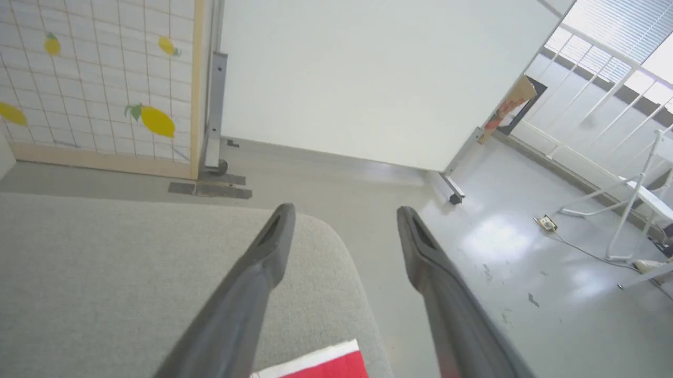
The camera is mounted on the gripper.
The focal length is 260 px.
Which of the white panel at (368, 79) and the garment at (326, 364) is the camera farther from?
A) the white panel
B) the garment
A
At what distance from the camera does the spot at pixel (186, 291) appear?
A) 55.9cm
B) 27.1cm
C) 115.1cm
B
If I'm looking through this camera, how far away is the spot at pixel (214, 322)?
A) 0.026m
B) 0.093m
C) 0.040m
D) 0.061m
D
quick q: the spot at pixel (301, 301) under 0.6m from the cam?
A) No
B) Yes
B
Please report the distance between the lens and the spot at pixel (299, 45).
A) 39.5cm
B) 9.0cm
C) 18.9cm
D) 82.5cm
D
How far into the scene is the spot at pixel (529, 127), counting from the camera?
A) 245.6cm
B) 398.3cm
A
